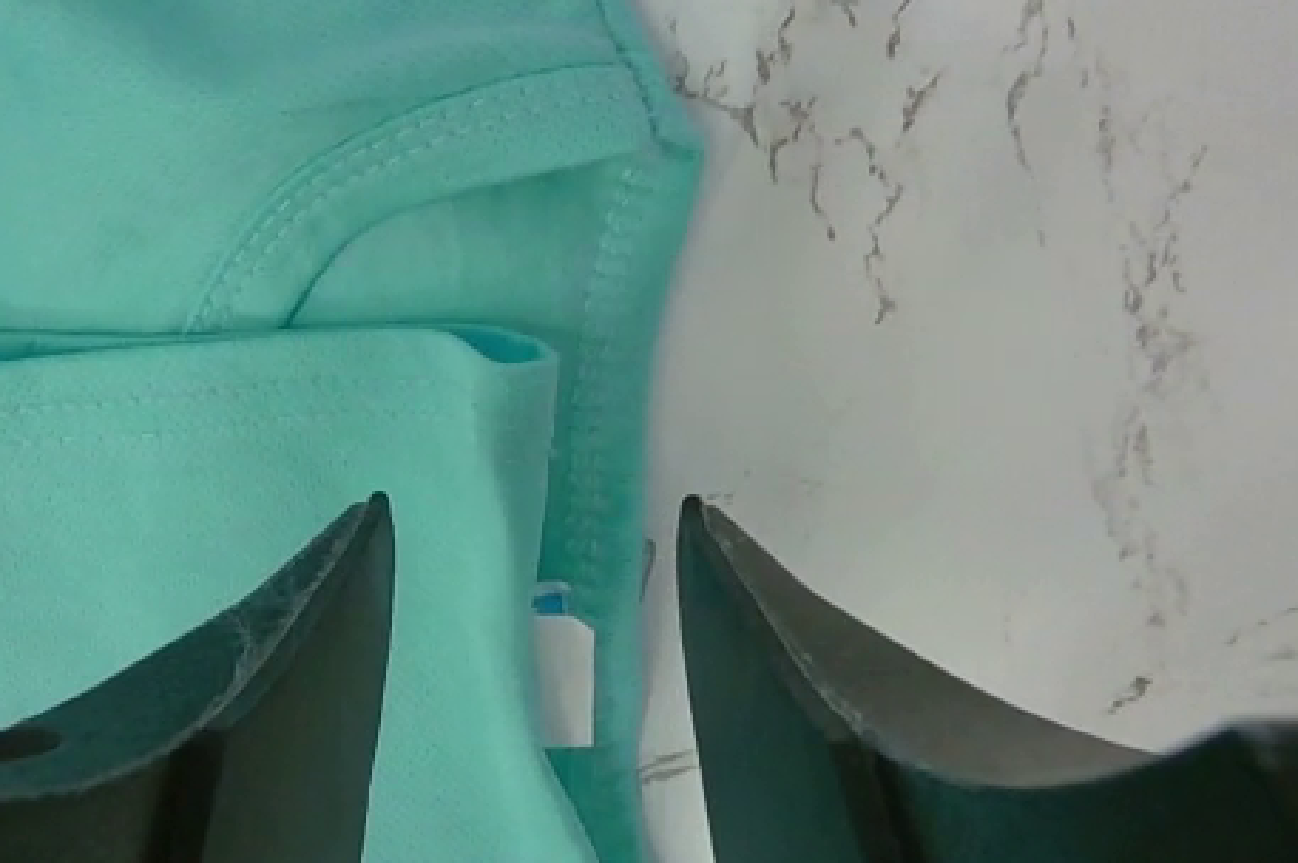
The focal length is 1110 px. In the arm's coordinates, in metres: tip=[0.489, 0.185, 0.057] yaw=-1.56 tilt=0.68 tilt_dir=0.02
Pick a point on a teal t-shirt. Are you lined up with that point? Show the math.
Teal t-shirt: pixel (168, 146)
Where the gripper would land, going straight down: (535, 459)
Offset right in the picture ≈ -0.059 m
Offset up in the picture ≈ 0.053 m
Picture right, in the arm's axes = (cos(yaw), sin(yaw)) = (cos(-1.56), sin(-1.56)) = (0.011, -1.000)
Picture up, in the arm's axes = (-sin(yaw), cos(yaw)) = (1.000, 0.011)
Move = offset right × picture right + offset up × picture up = -0.059 × (0.011, -1.000) + 0.053 × (1.000, 0.011) = (0.052, 0.060) m
Goal = tip + move = (0.489, 0.185) + (0.052, 0.060) = (0.541, 0.245) m
Distance to move = √(0.052² + 0.060²) = 0.079 m
Lined up (within 0.02 m)? 0.079 ≥ 0.02, so no
